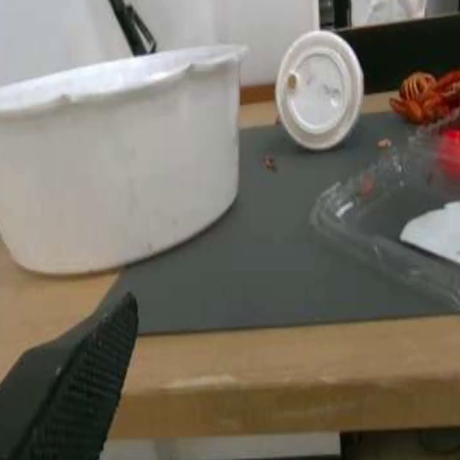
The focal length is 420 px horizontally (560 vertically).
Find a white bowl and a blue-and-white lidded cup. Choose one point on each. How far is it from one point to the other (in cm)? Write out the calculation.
White bowl: at (100, 155), depth ≈ 24.5 cm
Blue-and-white lidded cup: at (319, 91), depth ≈ 41.6 cm
Gap in the image plane ≈ 16.5 cm
Depth gap = 41.6 - 24.5 = 17.1 cm
Distance = √(gap in the image plane² + depth gap²) = √(16.5² + 17.1²) = 23.8 cm
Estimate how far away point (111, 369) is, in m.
0.103
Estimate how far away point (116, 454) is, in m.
1.143
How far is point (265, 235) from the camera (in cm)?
29.6
